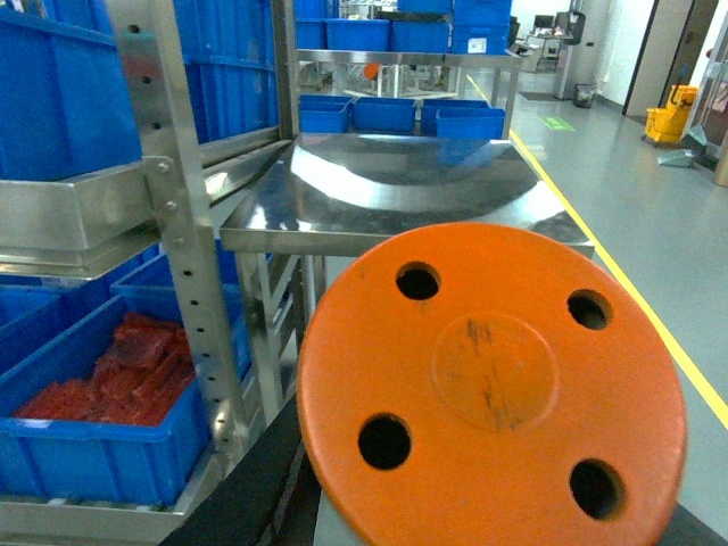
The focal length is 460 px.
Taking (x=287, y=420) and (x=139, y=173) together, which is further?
(x=139, y=173)

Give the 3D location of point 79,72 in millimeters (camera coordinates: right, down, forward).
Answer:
(-355, -258, 552)

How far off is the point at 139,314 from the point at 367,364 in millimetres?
1185

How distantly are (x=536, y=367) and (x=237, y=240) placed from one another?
0.635 m

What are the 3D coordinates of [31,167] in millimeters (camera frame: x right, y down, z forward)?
(-370, -127, 493)

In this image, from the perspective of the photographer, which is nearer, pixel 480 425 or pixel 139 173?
pixel 480 425

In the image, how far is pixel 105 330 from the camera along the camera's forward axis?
3.466ft

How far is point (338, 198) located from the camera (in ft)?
2.603

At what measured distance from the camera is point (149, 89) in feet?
1.638

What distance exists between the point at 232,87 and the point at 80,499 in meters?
0.807

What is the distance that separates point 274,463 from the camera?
73mm

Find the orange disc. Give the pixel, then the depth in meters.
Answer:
(491, 388), 0.073 meters

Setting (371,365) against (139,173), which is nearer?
(371,365)

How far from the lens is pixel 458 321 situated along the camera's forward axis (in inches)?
3.05

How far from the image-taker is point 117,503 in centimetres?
75.2

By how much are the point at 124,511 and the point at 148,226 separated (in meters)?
0.475

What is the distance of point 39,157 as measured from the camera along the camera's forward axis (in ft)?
1.651

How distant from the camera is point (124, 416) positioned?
848 mm
